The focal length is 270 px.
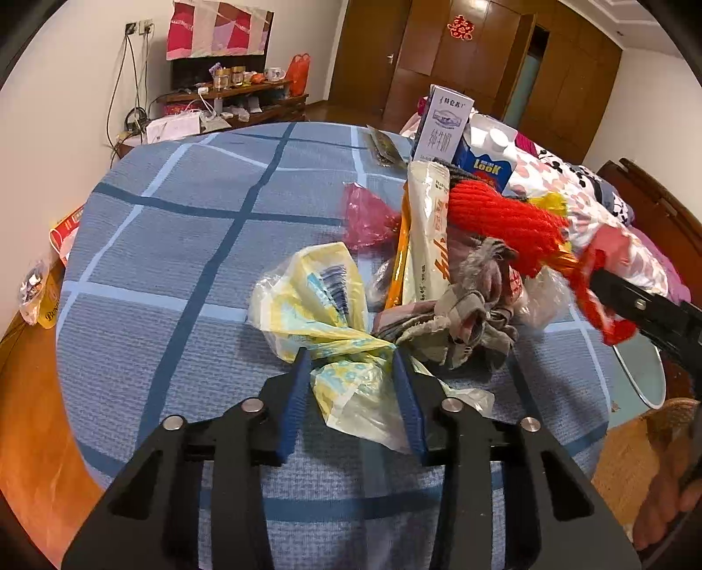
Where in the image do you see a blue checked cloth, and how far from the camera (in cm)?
[183, 246], 17.2 cm

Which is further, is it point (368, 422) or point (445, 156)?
point (445, 156)

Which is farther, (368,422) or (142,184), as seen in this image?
(142,184)

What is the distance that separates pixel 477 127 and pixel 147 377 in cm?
39.7

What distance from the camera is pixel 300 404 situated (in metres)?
0.089

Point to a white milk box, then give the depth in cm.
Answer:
(443, 126), 29.2 cm

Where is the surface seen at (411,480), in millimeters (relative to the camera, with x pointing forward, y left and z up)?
(97, -27, -87)

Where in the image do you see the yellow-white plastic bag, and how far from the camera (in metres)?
[320, 302], 0.130 metres

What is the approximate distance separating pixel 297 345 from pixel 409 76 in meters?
3.445

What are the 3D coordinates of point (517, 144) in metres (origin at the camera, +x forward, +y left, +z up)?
(1.250, -1.010, 0.879)

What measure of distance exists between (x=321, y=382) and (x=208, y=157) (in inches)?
10.50

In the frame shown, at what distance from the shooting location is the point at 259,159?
28.6 cm

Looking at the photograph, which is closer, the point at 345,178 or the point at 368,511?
the point at 368,511

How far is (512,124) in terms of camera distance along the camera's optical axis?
2421mm

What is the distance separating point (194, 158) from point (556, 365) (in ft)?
1.260

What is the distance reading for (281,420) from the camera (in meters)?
0.072

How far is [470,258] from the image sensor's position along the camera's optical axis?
122mm

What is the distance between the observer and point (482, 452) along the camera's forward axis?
55mm

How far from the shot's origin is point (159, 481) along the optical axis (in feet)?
0.131

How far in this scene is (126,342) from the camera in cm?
11.2
